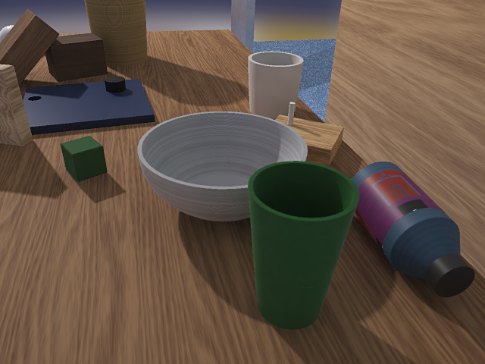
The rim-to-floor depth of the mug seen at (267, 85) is 0.076 metres.
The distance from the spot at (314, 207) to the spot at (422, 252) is 0.088 metres.
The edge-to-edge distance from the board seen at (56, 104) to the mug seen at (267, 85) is 0.142 metres.
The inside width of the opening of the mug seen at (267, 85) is 0.070 metres.
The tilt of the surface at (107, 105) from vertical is 90 degrees.
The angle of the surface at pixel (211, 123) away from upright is 10 degrees.
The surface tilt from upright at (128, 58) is 3 degrees.
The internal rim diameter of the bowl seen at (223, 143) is 0.151 metres.
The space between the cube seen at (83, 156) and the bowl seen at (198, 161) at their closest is 0.064 metres.
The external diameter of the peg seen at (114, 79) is 0.031 metres.
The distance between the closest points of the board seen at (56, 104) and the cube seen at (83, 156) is 0.094 metres.
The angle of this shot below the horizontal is 32 degrees.
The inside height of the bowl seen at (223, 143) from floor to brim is 0.058 metres.
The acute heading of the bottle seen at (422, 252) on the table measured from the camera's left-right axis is 79 degrees.
